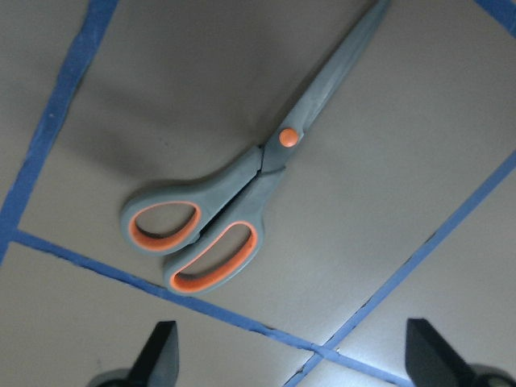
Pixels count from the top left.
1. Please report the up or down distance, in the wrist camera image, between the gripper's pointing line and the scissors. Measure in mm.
48 mm up.
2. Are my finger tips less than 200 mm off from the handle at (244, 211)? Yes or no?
Yes.
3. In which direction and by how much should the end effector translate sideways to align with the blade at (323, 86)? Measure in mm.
20 mm right.
